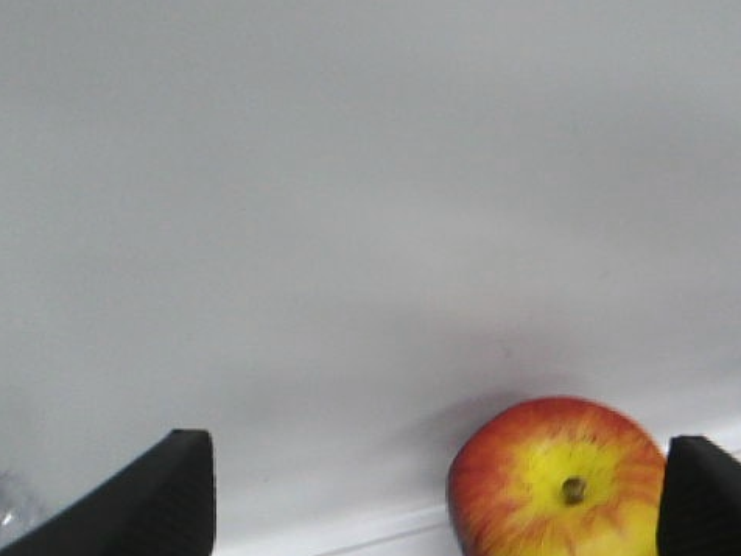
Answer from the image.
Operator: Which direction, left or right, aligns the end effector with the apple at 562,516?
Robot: Right for the apple at 562,516.
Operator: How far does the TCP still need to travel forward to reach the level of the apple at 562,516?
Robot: Estimated 0.065 metres.
